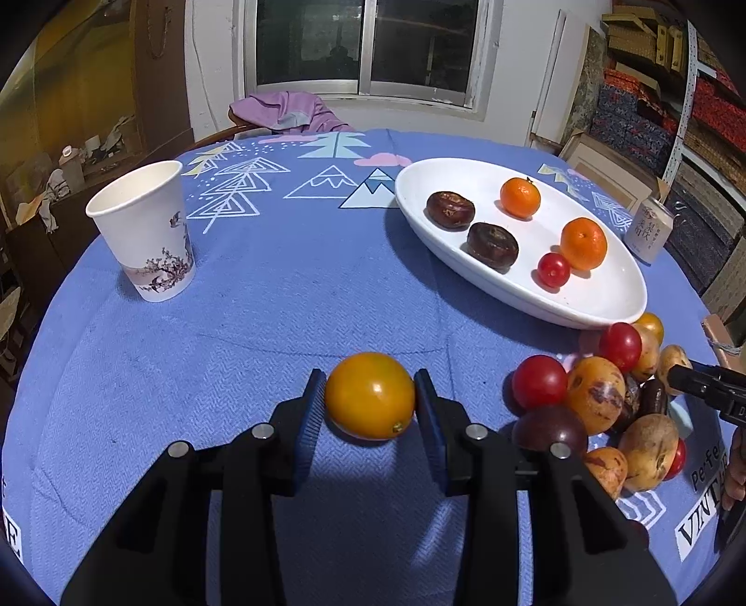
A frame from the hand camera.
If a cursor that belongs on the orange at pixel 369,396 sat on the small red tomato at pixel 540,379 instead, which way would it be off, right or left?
Right.

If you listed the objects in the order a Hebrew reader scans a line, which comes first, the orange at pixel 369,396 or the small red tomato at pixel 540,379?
The small red tomato.

